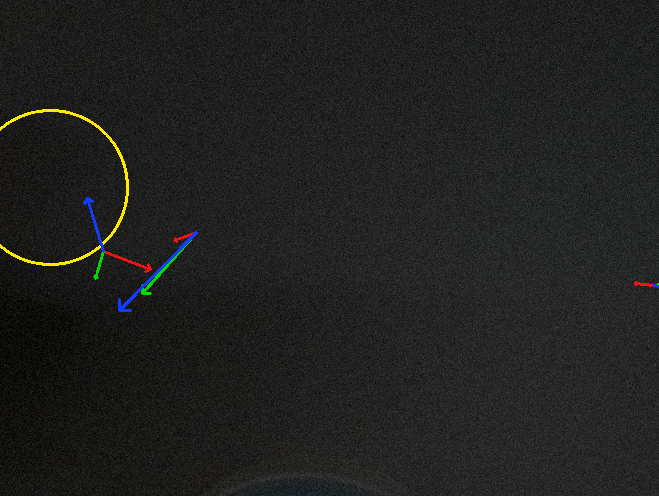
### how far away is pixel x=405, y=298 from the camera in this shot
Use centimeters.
Roughly 16.6 cm from the viewpoint.

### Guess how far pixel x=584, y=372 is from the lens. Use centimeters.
Roughly 16.4 cm from the viewpoint.

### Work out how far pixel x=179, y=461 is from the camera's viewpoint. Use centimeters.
Estimated at 16.6 cm.

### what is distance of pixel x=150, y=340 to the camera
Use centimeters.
About 16.7 cm from the camera.

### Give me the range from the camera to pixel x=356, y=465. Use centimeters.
It's roughly 16.4 cm from the lens.

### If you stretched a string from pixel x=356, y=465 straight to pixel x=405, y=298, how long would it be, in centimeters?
Around 3.4 cm, point to point.

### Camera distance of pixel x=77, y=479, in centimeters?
Its depth is about 16.7 cm.

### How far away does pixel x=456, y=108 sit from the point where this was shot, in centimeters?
I'd say 16.7 cm.

